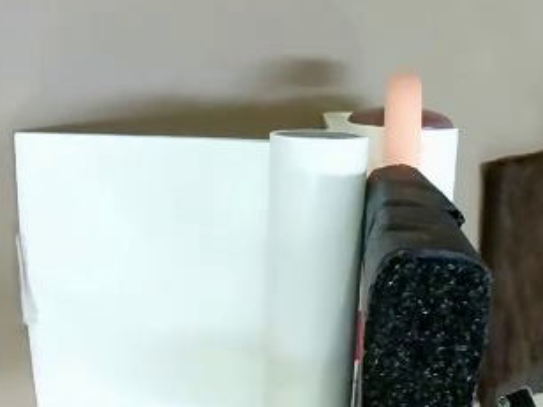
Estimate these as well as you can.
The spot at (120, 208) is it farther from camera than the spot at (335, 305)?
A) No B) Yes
B)
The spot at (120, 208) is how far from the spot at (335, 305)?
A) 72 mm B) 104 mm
A)
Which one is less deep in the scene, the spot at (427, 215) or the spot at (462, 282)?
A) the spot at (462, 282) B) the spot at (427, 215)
A)
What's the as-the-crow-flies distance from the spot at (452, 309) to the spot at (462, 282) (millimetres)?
5 mm
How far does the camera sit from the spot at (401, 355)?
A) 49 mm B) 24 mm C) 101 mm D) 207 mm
C)
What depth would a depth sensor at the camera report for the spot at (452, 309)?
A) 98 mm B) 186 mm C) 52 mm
A)
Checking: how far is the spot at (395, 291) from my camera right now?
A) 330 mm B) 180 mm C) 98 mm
C)
